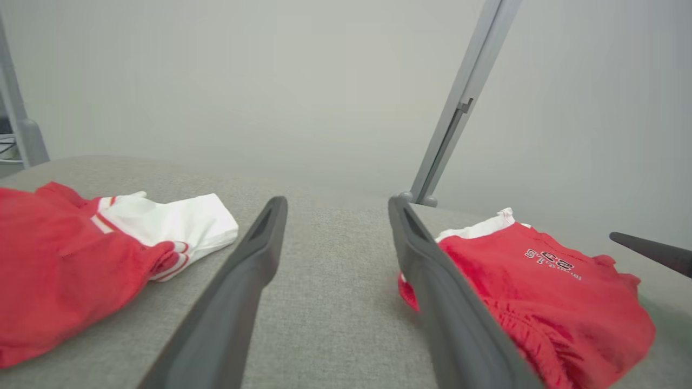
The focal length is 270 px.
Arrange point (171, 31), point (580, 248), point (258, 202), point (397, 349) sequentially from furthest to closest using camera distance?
point (171, 31) → point (580, 248) → point (258, 202) → point (397, 349)

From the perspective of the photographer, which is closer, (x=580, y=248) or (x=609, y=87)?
(x=580, y=248)

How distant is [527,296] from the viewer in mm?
202

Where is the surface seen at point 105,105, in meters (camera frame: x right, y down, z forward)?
(-0.550, -0.191, 0.577)

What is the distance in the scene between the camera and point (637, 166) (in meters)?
0.667

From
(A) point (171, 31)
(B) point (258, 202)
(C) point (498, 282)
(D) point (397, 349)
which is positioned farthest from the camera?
(A) point (171, 31)

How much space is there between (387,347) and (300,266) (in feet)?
0.311

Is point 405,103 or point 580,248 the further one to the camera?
point 405,103

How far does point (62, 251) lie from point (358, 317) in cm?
18.8

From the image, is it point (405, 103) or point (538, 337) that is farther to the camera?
point (405, 103)

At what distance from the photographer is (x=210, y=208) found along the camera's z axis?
247mm

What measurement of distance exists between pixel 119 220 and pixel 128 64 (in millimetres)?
525

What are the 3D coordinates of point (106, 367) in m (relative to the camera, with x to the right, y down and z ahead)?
(-0.135, 0.100, 0.139)

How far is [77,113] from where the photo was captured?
0.585 meters

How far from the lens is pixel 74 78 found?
54.7 centimetres

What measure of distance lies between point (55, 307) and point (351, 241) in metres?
0.219

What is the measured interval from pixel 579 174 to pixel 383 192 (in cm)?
52.0

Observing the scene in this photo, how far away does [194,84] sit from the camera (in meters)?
0.562

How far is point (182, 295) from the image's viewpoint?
7.31 inches

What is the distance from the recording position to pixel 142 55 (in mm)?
531

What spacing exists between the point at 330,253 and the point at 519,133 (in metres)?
0.603

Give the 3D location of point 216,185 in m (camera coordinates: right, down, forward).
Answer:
(-0.163, -0.004, 0.330)

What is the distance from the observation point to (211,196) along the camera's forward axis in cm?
26.8
